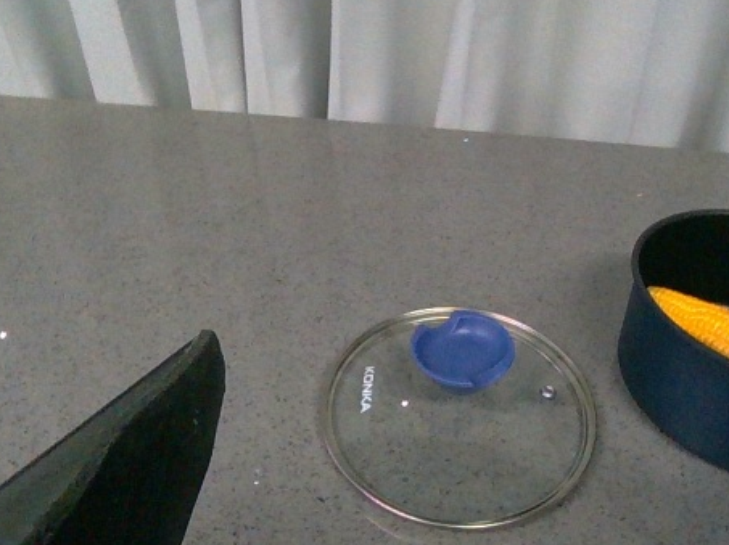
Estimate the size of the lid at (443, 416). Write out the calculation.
Physical size: about 16.6 cm
Edges: (324, 401), (593, 436)
Size in pixels = sqrt((593 - 324)^2 + (436 - 401)^2) = 271 px
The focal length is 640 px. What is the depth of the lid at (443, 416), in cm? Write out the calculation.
Depth = focal length * physical size / size in pixels = 640 * 16.6 / 271 = 39.2 cm
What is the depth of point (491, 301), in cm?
49.4
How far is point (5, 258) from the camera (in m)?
0.536
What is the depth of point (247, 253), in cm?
54.3
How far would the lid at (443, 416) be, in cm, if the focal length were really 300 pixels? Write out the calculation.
Depth = focal length * physical size / size in pixels = 300 * 16.6 / 271 = 18.4 cm
